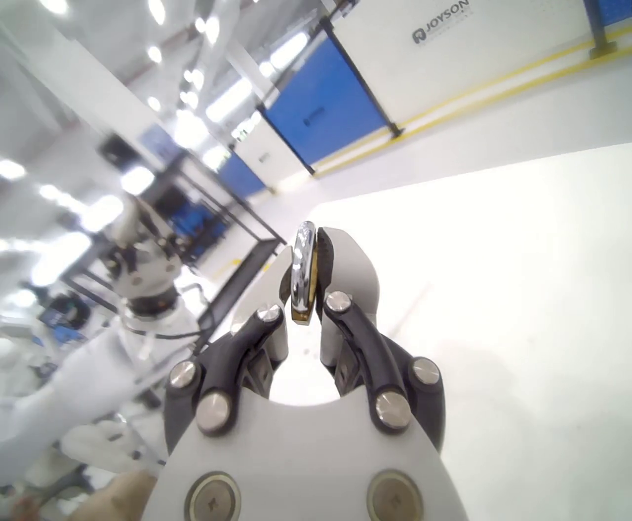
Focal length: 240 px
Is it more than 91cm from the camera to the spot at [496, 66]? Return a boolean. True
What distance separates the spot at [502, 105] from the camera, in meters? 1.402m
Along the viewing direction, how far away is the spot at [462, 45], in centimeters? 147.8cm
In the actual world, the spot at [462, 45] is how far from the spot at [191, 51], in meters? 4.145m
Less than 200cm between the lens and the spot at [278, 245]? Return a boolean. True
